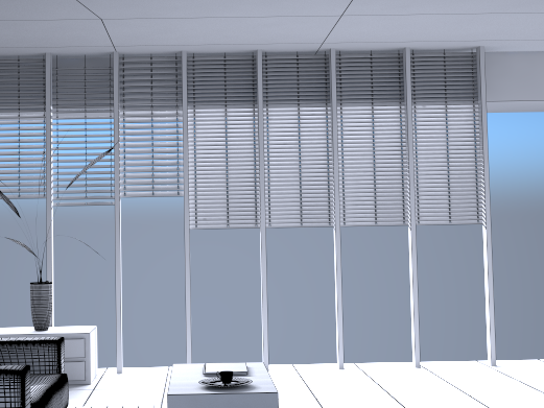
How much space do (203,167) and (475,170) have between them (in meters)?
2.65

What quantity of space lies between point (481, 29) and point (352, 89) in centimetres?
139

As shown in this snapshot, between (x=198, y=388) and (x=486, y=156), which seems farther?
(x=486, y=156)

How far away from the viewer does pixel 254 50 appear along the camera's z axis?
8859 millimetres

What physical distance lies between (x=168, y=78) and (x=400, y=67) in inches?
89.1

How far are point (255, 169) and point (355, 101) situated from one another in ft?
3.88

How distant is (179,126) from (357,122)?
1732mm

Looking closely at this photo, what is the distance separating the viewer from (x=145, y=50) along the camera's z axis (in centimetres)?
869

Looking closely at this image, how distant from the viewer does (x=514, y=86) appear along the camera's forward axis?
9.34 metres

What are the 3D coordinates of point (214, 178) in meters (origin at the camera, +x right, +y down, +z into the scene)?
(-0.56, -0.24, 8.85)

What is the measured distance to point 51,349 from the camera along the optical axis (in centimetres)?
672

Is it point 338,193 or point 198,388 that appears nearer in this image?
point 198,388

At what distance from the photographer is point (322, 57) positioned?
898 centimetres

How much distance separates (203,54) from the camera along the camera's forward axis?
8996 mm

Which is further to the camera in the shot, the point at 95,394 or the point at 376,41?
the point at 376,41

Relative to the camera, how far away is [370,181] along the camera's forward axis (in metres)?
9.01

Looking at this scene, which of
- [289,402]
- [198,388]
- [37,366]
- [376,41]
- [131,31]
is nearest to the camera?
[198,388]

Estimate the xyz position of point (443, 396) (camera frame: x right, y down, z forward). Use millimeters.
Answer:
(1339, 1506, 7419)

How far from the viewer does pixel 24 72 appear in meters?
8.76

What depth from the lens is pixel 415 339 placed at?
8.86m

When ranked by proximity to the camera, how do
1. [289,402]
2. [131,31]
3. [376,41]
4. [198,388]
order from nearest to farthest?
[198,388] → [289,402] → [131,31] → [376,41]

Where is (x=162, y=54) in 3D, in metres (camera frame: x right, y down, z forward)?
(-1.08, -1.47, 8.93)

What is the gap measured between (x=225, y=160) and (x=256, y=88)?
77 centimetres
